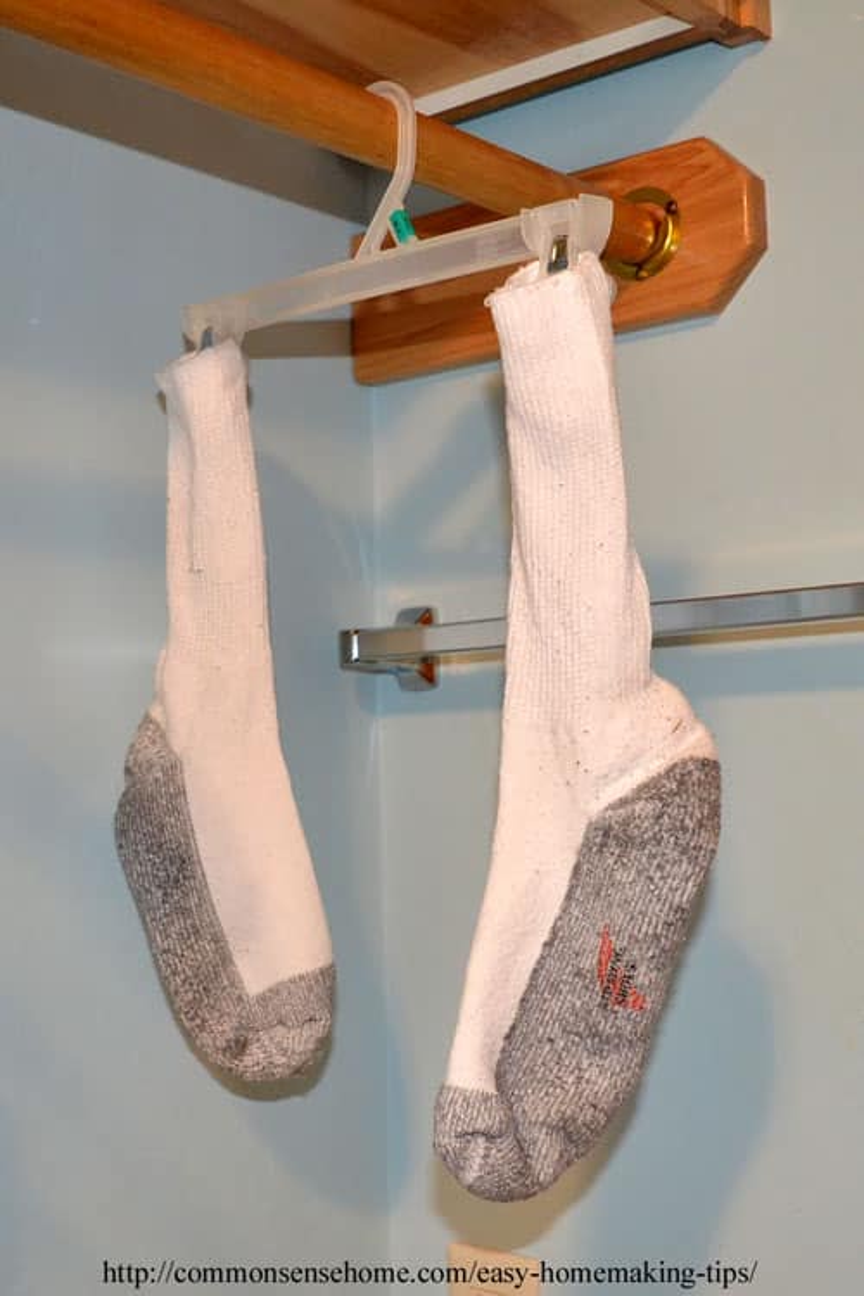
Can you estimate how wide the white sock near column 553, row 683 actually is?
Roughly 8.5 centimetres.
Say which is more distant from the camera: the wooden bracket or the plastic hanger.
The wooden bracket.
Okay, and how long is the hanger hook near column 400, row 171?
Roughly 8.6 centimetres.
Figure out the length of the white sock near column 553, row 683.
Roughly 45.9 centimetres.
